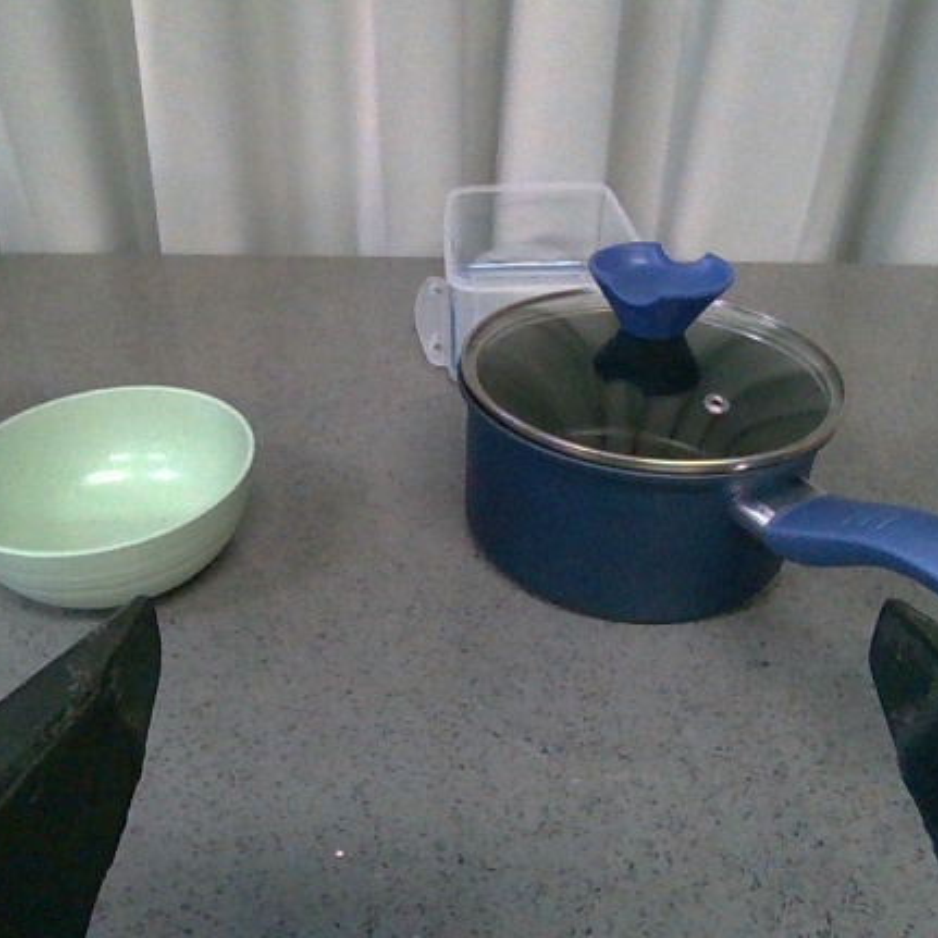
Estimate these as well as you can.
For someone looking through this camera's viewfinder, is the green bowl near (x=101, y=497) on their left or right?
left
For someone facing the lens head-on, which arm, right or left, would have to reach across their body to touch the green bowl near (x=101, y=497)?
left
